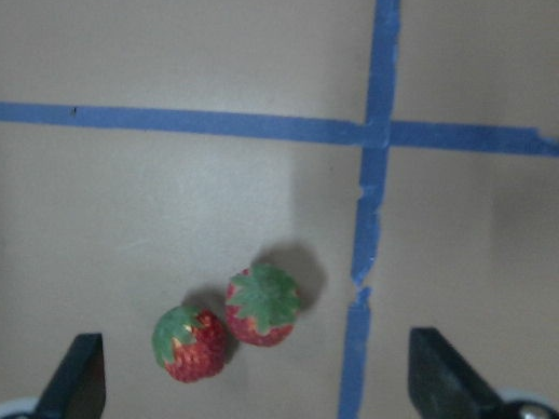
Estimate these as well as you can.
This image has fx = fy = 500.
Input: Is the strawberry at 188,338 right of the gripper or left of it?
Output: left
Input: How far in the gripper's pointing direction does the strawberry at 188,338 lie beyond the fingertips, in meters? Roughly is fine. Digits only.
Output: 0.05
